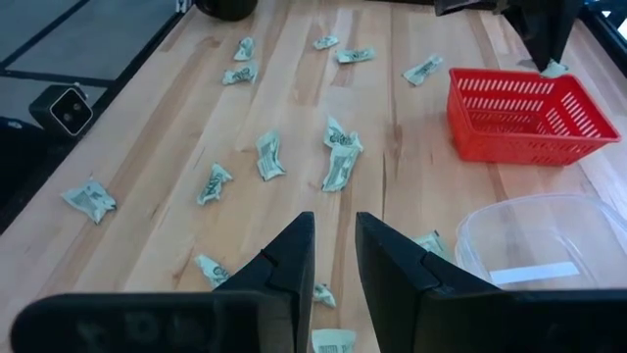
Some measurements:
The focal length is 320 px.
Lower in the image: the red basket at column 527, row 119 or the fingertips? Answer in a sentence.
In the image, the fingertips appear lower than the red basket at column 527, row 119.
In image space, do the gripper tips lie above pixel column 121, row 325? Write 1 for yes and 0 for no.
1.
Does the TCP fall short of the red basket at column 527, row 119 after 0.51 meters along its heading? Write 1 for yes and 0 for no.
0
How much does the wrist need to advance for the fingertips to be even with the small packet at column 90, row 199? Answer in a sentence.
The remaining forward travel before the fingers are even with the small packet at column 90, row 199 is 0.198 meters.
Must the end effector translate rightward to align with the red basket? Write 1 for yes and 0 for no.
1
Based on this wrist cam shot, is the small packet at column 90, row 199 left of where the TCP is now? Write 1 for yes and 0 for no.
1
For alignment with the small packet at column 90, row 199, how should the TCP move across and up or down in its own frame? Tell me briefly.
Move 0.236 meters left and 0.082 meters down.
